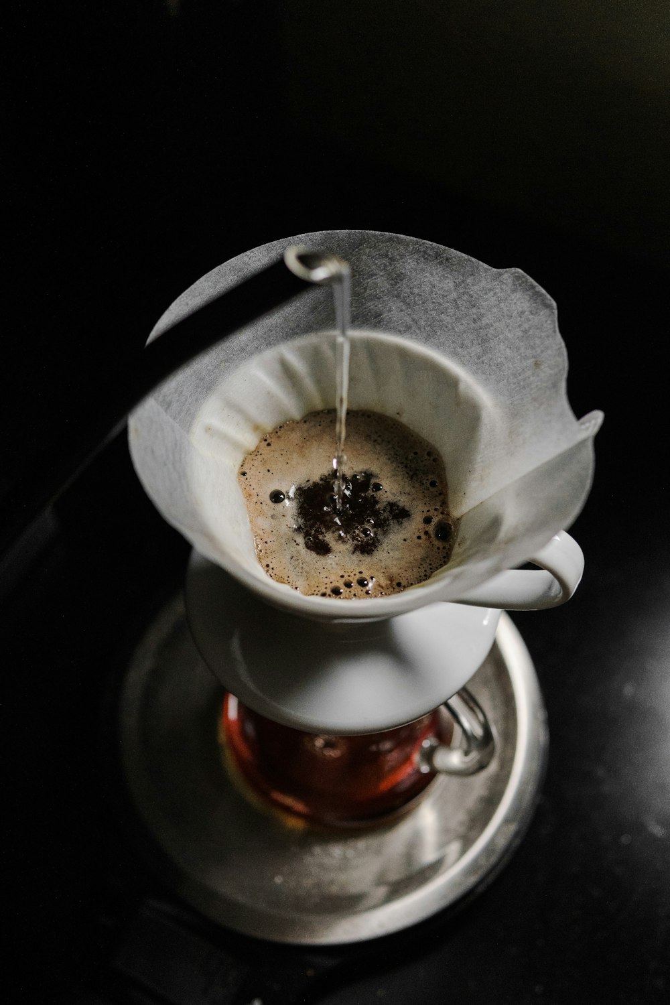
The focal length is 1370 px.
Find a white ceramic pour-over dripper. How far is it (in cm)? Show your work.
Position in the image: (435, 392)
Edge pixels: (283, 721), (463, 255)
Size in pixels = sqrt((463 - 283)**2 + (721 - 255)**2) = 500 px
Physical size ~ 15.4 cm
Depth = focal length * physical size / size in pixels = 1370 * 15.4 / 500 = 42.2 cm
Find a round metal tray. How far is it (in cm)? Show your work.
Position in the image: (305, 858)
Edge pixels: (130, 789), (525, 825)
Size in pixels = sqrt((525 - 130)**2 + (825 - 789)**2) = 397 px
Physical size ~ 15.5 cm
Depth = focal length * physical size / size in pixels = 1370 * 15.5 / 397 = 53.5 cm
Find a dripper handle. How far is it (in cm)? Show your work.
Position in the image: (534, 581)
Edge pixels: (459, 603), (583, 558)
Size in pixels = sqrt((583 - 459)**2 + (603 - 558)**2) = 132 px
Physical size ~ 3.9 cm
Depth = focal length * physical size / size in pixels = 1370 * 3.9 / 132 = 40.5 cm
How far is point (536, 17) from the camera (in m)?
0.553
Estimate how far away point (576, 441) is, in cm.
38.4
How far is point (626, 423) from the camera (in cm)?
59.8
